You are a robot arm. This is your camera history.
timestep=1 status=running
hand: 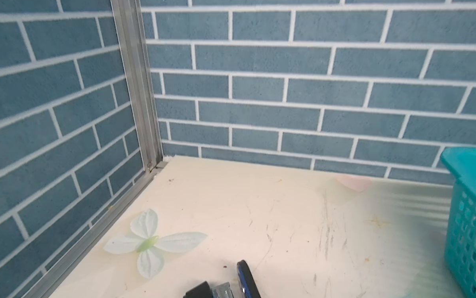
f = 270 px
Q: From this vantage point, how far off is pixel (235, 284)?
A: 9.8 inches
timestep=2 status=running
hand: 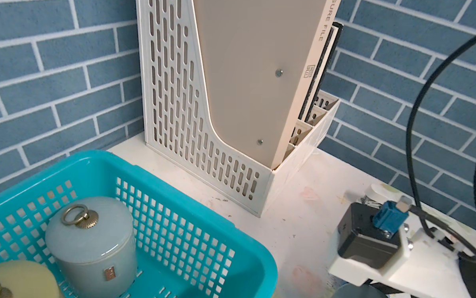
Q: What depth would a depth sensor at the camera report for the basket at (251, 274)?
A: 10.0 inches
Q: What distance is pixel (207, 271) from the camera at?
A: 11.8 inches
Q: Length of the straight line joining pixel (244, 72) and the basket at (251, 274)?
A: 8.9 inches
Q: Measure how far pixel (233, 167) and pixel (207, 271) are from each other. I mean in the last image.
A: 6.3 inches
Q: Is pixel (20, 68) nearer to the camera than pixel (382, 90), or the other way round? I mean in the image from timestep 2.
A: Pixel (20, 68)
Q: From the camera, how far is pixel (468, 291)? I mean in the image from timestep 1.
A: 9.1 inches
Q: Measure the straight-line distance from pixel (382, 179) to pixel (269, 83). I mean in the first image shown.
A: 9.0 inches
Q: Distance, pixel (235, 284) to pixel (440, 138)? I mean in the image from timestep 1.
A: 15.3 inches
